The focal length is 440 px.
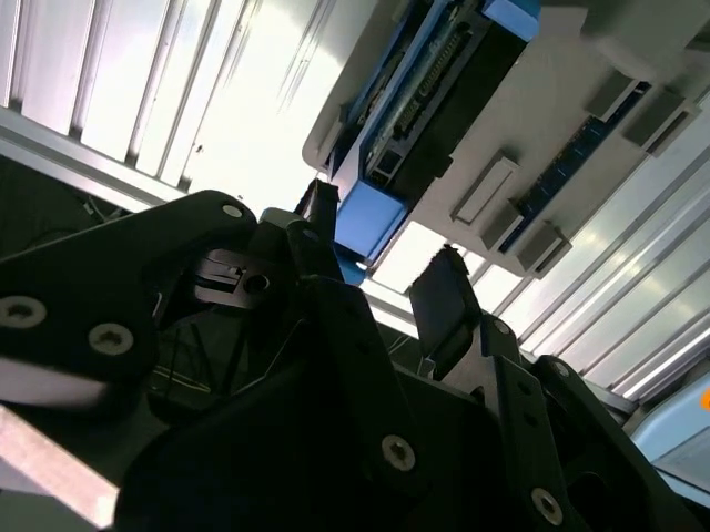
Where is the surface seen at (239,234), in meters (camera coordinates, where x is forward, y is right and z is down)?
(0.099, -0.026, -0.007)

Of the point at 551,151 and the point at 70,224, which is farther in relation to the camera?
the point at 70,224

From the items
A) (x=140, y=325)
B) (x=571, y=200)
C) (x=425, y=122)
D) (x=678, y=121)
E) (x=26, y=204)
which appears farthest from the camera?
(x=26, y=204)

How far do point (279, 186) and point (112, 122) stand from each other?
121 mm

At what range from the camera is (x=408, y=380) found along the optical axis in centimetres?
8.8

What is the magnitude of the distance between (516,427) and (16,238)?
5.196 feet

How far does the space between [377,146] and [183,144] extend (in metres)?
0.20

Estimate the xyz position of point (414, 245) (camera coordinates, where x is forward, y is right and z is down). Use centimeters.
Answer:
(35.1, 4.9, -1.5)

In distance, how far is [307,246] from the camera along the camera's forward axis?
0.349 ft

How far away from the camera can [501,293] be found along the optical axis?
0.38 m

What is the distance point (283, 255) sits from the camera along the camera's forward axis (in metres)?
0.11

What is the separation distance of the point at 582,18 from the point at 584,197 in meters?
0.19

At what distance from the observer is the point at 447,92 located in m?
0.14

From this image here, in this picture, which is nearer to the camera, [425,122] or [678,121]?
[425,122]

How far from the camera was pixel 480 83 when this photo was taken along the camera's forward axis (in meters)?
0.14

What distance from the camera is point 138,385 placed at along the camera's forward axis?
6.0cm

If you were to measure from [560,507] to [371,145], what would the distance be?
131 millimetres

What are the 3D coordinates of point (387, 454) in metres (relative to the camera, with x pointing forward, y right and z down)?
(0.062, 0.005, 0.027)

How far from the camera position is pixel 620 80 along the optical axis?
0.27 meters

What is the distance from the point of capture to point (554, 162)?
0.30 meters

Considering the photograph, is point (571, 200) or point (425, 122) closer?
point (425, 122)

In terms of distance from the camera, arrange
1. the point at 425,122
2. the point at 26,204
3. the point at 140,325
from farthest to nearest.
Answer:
the point at 26,204, the point at 425,122, the point at 140,325

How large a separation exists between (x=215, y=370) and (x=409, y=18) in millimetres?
1330
